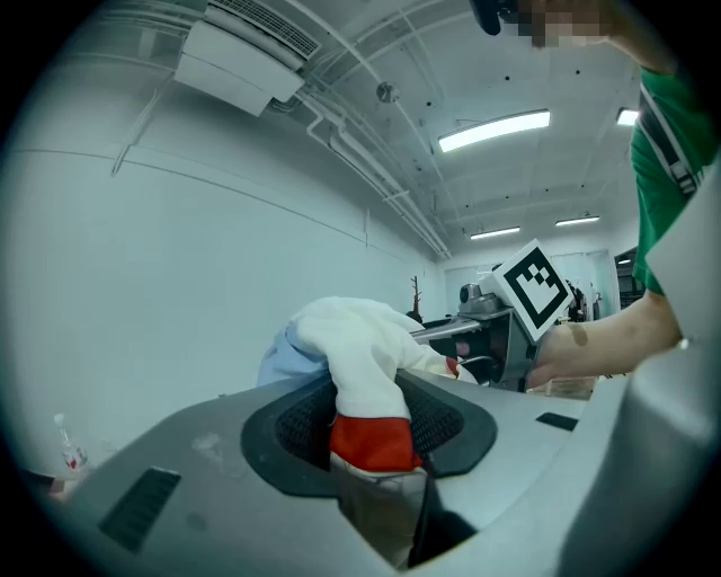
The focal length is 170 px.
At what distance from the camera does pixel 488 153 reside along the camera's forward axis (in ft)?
6.798

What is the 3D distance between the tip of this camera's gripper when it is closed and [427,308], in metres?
4.243

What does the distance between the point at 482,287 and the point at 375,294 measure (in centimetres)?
221.5

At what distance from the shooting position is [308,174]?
5.308 ft

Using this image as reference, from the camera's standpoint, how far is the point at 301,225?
1.518 metres

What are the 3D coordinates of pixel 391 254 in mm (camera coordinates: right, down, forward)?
(475, -593, 2901)

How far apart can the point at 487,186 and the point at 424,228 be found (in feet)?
6.022

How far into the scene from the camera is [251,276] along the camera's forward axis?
1.121m

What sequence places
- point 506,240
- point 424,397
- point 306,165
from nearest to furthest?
point 424,397
point 306,165
point 506,240

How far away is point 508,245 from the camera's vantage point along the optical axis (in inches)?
155.43

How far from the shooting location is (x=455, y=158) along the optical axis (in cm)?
233.4

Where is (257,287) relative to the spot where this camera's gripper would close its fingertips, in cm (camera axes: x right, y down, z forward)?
(-79.9, -5.6, 103.6)

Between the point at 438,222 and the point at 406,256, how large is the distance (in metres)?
1.436

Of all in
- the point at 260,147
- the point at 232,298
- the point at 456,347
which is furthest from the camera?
the point at 260,147

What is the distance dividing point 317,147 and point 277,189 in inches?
38.36

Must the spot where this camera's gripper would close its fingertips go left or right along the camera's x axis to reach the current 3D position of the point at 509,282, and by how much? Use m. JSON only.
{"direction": "right", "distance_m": 0.114}

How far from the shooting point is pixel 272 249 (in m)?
1.266

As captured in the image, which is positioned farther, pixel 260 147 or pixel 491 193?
pixel 491 193

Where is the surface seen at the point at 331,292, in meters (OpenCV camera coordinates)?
(-0.332, 0.043, 1.733)

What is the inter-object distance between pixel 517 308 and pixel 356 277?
1.989m

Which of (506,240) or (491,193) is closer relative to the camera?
(491,193)

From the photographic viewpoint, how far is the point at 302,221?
1530 mm

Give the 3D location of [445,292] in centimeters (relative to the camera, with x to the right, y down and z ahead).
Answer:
(259.3, 13.3, 512.9)

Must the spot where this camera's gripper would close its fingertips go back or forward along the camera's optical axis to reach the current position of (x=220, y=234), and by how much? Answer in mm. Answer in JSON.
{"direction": "forward", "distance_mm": 838}

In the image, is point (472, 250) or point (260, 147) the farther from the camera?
point (472, 250)

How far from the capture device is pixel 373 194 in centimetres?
267.7

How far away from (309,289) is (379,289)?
1170mm
